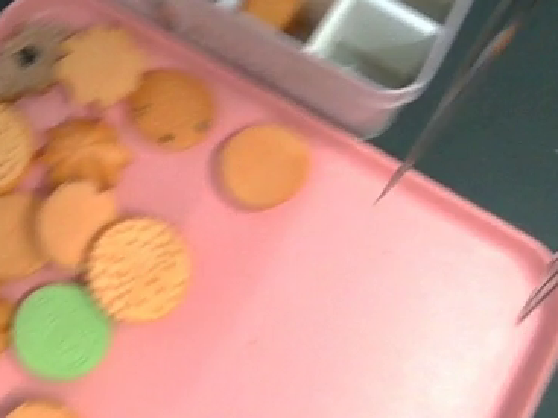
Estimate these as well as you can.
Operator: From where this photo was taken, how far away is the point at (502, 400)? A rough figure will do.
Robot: Close to 32 centimeters.
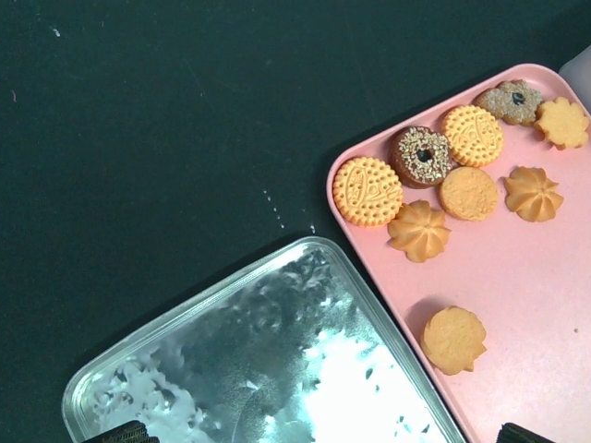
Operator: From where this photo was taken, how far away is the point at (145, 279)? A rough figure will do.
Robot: Close to 26 centimeters.
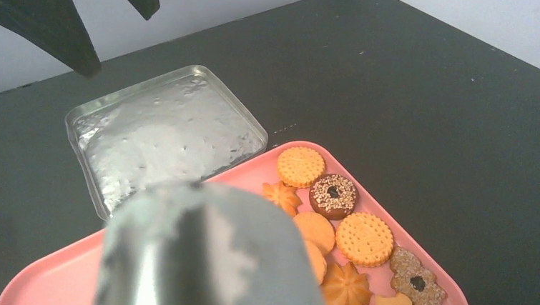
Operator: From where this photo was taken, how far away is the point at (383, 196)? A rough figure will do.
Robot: Close to 30 centimeters.
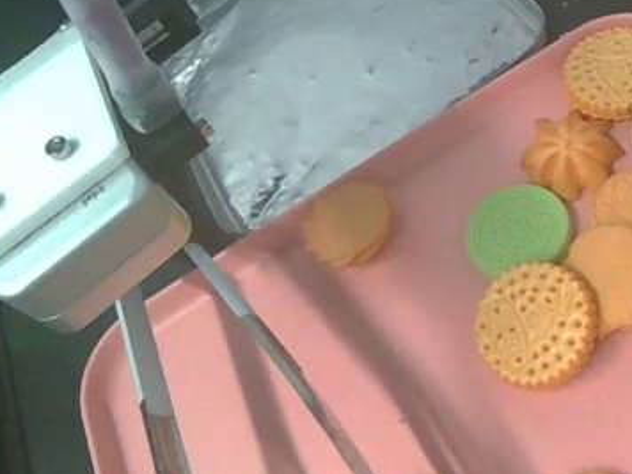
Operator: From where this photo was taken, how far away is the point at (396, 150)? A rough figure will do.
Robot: Close to 34 centimeters.
